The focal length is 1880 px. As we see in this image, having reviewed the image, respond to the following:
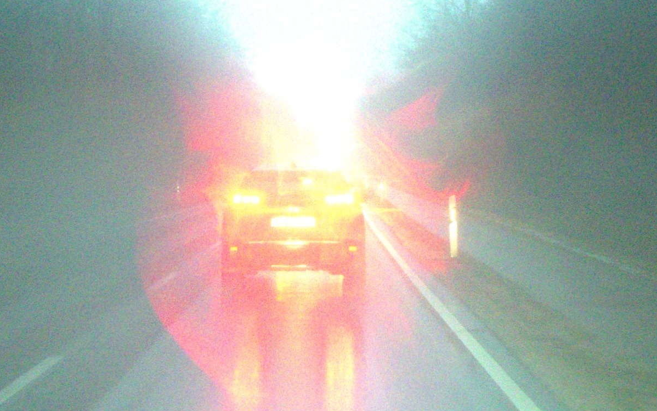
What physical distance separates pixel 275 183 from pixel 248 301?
4.57 feet

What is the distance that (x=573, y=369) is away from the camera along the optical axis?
14480 millimetres

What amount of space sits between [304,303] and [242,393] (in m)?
1.24

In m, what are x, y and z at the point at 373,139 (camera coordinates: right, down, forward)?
(0.52, -0.76, 21.75)

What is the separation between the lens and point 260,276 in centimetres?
2163

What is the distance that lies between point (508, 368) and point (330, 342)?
24.0 feet

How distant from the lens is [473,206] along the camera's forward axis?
32.2 m

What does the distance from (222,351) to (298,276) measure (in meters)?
1.22

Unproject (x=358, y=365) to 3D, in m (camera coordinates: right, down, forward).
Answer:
(0.35, 1.82, 21.63)

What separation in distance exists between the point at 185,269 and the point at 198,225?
0.52 m

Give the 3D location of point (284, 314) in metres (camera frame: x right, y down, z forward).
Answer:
(-0.51, 1.24, 21.72)

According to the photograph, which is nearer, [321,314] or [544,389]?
[544,389]

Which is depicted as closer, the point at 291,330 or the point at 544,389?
the point at 544,389

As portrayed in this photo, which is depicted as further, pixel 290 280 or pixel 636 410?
pixel 290 280

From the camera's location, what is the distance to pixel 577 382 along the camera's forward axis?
13.5 meters

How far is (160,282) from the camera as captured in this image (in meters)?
21.6

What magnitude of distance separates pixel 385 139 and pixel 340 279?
1.69 meters

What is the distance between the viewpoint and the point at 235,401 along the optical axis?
855 inches

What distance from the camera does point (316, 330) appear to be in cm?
2171

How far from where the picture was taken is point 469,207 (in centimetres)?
3232

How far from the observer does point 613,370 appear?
1451 cm
